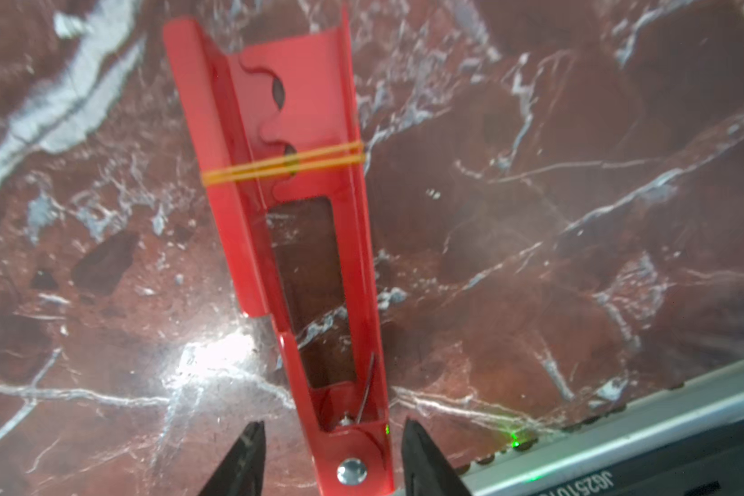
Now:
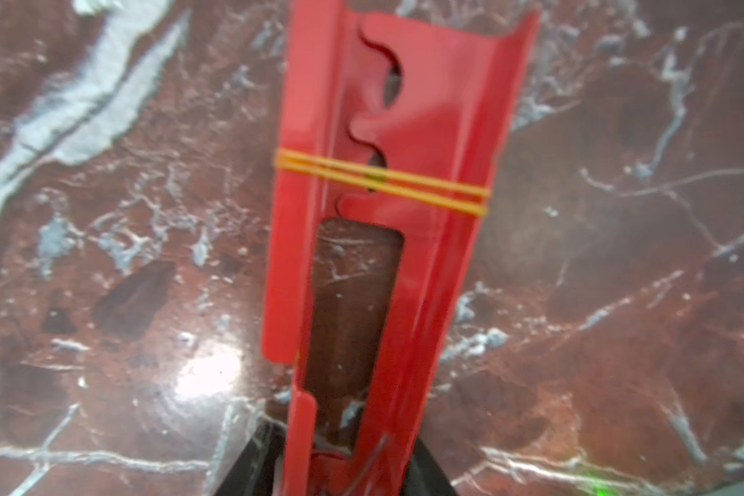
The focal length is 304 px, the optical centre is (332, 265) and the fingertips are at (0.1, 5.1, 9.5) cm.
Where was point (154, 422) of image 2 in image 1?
[123, 364]
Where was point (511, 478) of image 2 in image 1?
[418, 413]
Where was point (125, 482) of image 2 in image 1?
[100, 415]
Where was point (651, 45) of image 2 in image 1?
[502, 66]
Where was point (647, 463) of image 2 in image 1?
[527, 400]
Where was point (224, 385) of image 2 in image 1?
[180, 333]
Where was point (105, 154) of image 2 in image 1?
[81, 145]
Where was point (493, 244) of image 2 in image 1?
[391, 220]
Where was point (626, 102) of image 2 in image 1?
[487, 110]
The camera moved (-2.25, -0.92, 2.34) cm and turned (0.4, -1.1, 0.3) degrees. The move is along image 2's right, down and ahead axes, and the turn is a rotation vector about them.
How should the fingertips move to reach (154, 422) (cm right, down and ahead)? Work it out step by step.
Same point in image 1: (123, 364)
Lens distortion: small
Corrected for the turn = (123, 364) rotated by (-0.4, 1.1, -0.3) degrees = (132, 366)
Disparity in y = 366 - 422 = -56 px
Pixels from centre = 366 - 265 = 101 px
Depth = (focal length * move down - pixels from centre * move ahead) / disparity = (304 * (-0.92) - 101 * 2.34) / (-56) = (-279.68 - 236.34) / (-56) = -516.02 / (-56) = 9.2 cm
Right of the camera: about -5.4 cm
Down from the camera: about 4.5 cm
From the fingertips = (right, down, depth) - fingertips = (-5.4, 4.5, 9.2) - (0.1, 5.1, 9.5) = (-5.5, -0.6, -0.3) cm
Between the fingers? no
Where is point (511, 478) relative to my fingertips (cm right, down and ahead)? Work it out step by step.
Same point in image 1: (418, 413)
Lens distortion: small
Corrected for the turn = (418, 413) rotated by (-0.4, 1.1, -0.3) degrees = (425, 416)
Disparity in x = 425 - 511 = -86 px
Pixels from centre = 425 - 332 = 93 px
Depth = (focal length * move right - pixels from centre * move ahead) / disparity = (304 * (-2.25) - 93 * 2.34) / (-86) = (-684 - 217.62) / (-86) = -901.62 / (-86) = 10.5 cm
Right of the camera: about 6.2 cm
Down from the camera: about 6.9 cm
From the fingertips = (right, down, depth) - fingertips = (6.2, 6.9, 10.5) - (0.1, 5.1, 9.5) = (6.1, 1.8, 1.0) cm
Between the fingers? no
